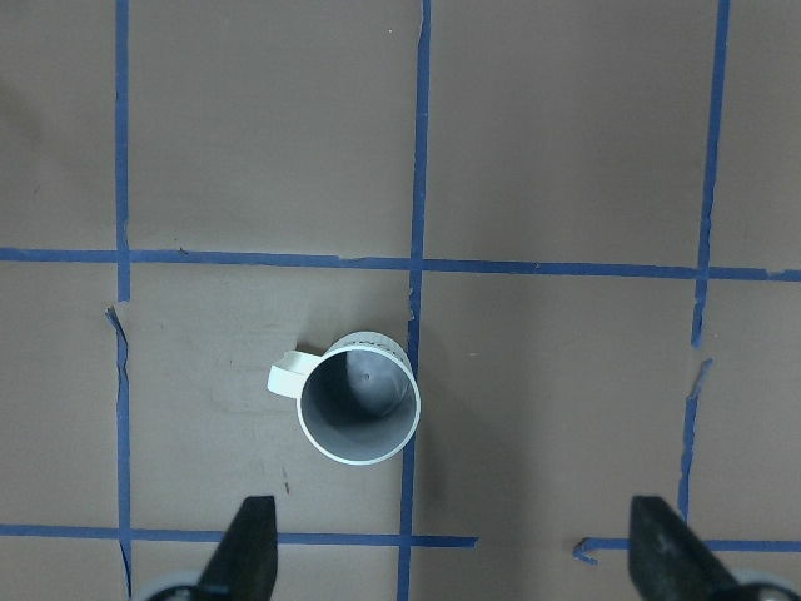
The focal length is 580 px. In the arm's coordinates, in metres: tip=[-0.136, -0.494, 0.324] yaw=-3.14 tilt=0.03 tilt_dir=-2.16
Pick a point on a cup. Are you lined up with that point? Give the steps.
Cup: at (357, 395)
Going straight down, the gripper lands at: (412, 340)
Offset right in the picture ~ -0.047 m
Offset up in the picture ~ -0.047 m
Picture right, in the arm's axes = (cos(yaw), sin(yaw)) = (cos(-3.14), sin(-3.14)) = (-1.000, -0.002)
Picture up, in the arm's axes = (-sin(yaw), cos(yaw)) = (0.002, -1.000)
Move = offset right * picture right + offset up * picture up = -0.047 * (-1.000, -0.002) + (-0.047) * (0.002, -1.000) = (0.047, 0.047) m
New position = tip + move = (-0.136, -0.494) + (0.047, 0.047) = (-0.089, -0.447) m
Distance to move = sqrt(0.047**2 + 0.047**2) = 0.066 m
Lined up (within 0.02 m)? 0.066 >= 0.02, so no
